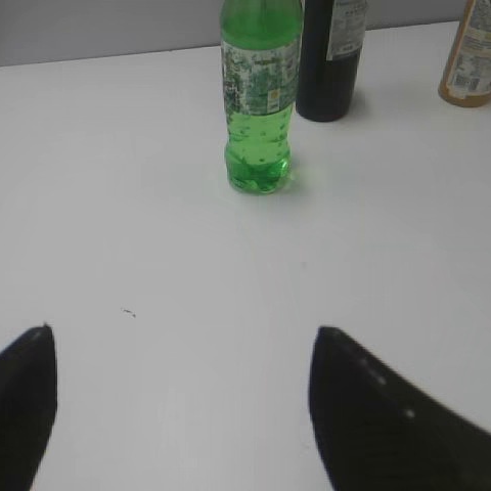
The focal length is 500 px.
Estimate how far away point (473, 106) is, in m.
0.543
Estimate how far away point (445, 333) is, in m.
0.373
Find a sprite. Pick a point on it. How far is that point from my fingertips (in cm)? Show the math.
Where the fingertips would meet: at (180, 367), depth ≈ 12.0 cm
Sprite: at (260, 96), depth ≈ 39.1 cm
Forward = object depth - fingertip depth = 39.1 - 12.0 = 27.1 cm
Right of the fingertips ≈ 6.7 cm
Down from the fingertips ≈ -13.7 cm
Distance = sqrt(forward^2 + right^2 + down^2) = sqrt(27.1^2 + 6.7^2 + (-13.7)^2) = 31.1 cm
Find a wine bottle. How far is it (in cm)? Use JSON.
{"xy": [337, 61], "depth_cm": 49.1}
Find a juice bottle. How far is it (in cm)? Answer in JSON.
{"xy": [470, 56], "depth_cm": 49.9}
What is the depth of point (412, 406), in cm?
8.3
